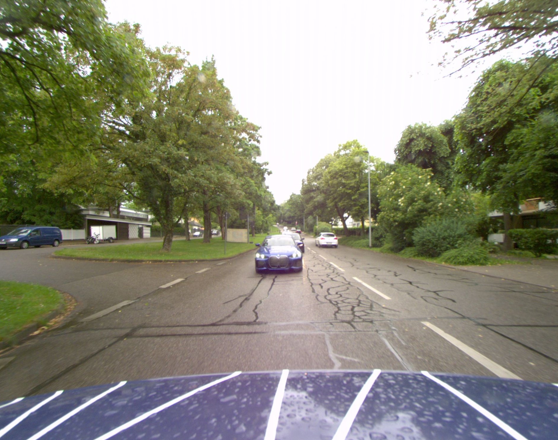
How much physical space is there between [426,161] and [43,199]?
131ft

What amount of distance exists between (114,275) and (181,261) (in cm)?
419

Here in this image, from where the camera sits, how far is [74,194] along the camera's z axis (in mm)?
31346

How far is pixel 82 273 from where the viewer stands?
10811 mm

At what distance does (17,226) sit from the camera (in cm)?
2633

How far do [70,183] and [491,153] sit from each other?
84.8 feet

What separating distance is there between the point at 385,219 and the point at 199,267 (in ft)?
39.0

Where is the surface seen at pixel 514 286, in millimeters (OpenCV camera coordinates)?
(7079, 2004, 7823)

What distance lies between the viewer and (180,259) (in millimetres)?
15059

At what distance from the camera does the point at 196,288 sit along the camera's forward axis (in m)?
8.44

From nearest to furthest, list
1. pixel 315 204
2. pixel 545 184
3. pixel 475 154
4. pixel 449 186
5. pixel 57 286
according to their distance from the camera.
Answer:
pixel 57 286
pixel 545 184
pixel 475 154
pixel 449 186
pixel 315 204

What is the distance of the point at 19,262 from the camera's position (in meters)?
13.5

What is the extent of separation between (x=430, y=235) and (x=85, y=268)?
16674 mm

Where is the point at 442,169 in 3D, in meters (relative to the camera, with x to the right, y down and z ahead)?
(13.63, -4.15, 22.39)

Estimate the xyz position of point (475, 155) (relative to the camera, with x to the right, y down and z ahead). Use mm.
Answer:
(12173, -3912, 16625)

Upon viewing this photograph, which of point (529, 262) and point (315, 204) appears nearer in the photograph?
point (529, 262)

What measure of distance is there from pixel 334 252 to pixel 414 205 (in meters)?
7.19

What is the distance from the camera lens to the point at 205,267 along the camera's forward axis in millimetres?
13655

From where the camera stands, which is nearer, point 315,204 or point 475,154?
point 475,154

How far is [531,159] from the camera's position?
1251 centimetres

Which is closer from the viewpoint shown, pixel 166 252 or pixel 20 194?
pixel 166 252

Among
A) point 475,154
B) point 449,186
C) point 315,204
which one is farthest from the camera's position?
point 315,204

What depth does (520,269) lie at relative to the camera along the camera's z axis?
10.8m
